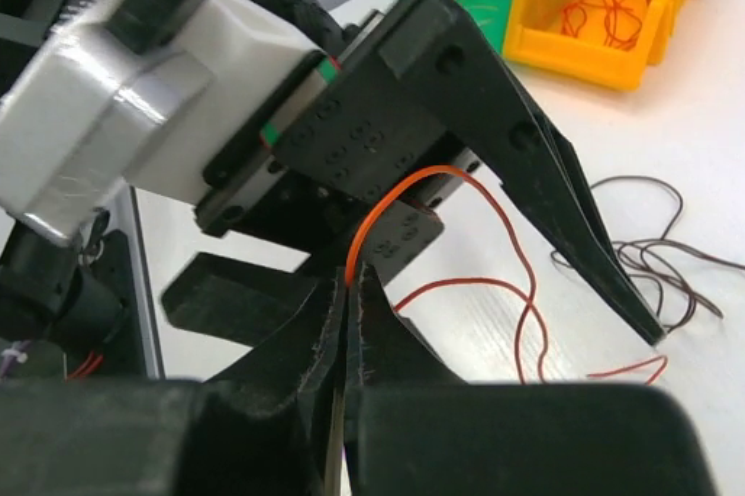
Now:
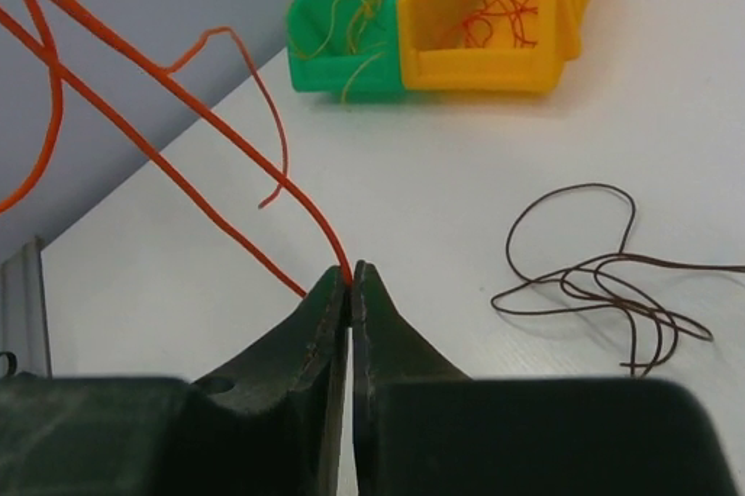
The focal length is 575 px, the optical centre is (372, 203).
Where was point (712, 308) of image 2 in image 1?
[726, 295]
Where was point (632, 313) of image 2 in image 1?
[664, 287]
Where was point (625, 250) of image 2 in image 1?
[668, 237]
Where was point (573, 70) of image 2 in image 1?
[652, 75]
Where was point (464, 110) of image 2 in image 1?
[549, 88]
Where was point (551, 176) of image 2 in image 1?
[617, 163]
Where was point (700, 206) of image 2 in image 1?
[735, 216]
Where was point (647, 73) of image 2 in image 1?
[716, 94]
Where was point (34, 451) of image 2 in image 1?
on the gripper
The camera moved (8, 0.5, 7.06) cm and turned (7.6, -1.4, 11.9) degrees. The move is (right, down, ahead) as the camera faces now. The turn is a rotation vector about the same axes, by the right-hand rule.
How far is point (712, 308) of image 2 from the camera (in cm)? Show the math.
Same point in image 1: (726, 295)
Lens distortion: small
With the camera's turn undone = (726, 295) rotated by (-7.6, 1.4, -11.9) degrees = (774, 296)
Shift in x = 774 − 712 = 62 px
Pixels from centre = 774 − 372 = 402 px
Depth = (focal length × move right − pixels from centre × move ahead) ÷ shift = (575 × 8 − 402 × 7.06) ÷ 62 = (4600 − 2838.12) ÷ 62 = 1761.88 ÷ 62 = 28.4 cm
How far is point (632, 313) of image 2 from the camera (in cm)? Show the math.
Same point in image 1: (664, 287)
Lens distortion: small
With the camera's turn undone = (664, 287) rotated by (-7.6, 1.4, -11.9) degrees = (708, 301)
Shift in x = 708 − 632 = 76 px
Pixels from centre = 708 − 372 = 336 px
Depth = (focal length × move right − pixels from centre × move ahead) ÷ shift = (575 × 8 − 336 × 7.06) ÷ 76 = (4600 − 2372.16) ÷ 76 = 2227.84 ÷ 76 = 29.3 cm
